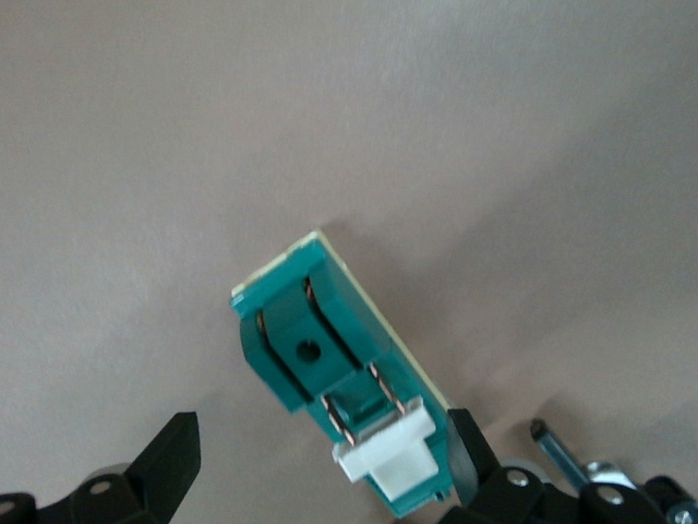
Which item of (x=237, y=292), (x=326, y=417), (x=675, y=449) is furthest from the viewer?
(x=675, y=449)

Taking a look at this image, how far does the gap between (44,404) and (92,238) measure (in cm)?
8.7

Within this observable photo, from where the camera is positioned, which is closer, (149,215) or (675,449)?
(149,215)

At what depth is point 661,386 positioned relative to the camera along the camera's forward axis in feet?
0.652

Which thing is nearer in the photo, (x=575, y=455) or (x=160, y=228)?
(x=160, y=228)

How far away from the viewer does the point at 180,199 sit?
18.1 centimetres

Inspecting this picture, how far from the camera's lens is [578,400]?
0.200m

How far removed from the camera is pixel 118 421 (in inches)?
7.97

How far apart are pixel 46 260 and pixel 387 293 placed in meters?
0.153

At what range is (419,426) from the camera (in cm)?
15.6

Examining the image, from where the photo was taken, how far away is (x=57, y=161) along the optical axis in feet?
0.584

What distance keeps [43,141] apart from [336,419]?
0.550 ft

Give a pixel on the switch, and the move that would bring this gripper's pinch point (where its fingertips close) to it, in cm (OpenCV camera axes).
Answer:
(327, 360), offset (0.3, -2.6, -1.8)

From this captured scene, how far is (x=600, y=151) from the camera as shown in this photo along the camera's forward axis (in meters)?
0.177

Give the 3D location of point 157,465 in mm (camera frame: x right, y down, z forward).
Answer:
(-54, 56, 117)

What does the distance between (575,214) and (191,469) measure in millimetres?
181

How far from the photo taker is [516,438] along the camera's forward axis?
0.671 ft

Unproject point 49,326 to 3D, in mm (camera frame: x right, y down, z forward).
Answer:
(-139, 29, 193)
